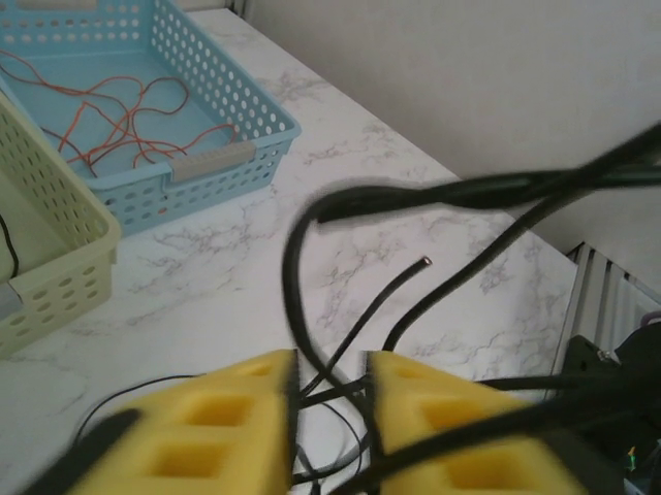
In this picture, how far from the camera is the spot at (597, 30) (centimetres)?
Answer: 48.8 centimetres
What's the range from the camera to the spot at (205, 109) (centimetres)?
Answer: 47.9 centimetres
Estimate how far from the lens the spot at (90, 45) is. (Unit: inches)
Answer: 18.4 inches
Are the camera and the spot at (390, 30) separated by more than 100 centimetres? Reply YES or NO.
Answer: NO
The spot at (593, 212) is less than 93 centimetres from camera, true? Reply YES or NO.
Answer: YES
